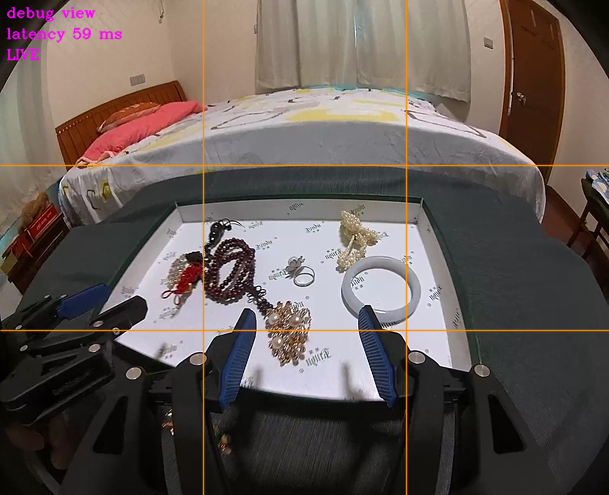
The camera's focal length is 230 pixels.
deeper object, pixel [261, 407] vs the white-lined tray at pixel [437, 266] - the white-lined tray at pixel [437, 266]
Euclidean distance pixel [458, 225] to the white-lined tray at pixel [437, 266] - 123 millimeters
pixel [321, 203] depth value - 268 millimeters
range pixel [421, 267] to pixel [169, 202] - 441 millimeters
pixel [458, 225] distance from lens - 270 millimeters
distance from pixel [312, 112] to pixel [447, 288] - 544 millimeters
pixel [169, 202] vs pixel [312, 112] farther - pixel [312, 112]
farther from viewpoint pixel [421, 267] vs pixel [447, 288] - pixel [421, 267]
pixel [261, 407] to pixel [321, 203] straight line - 217 millimeters
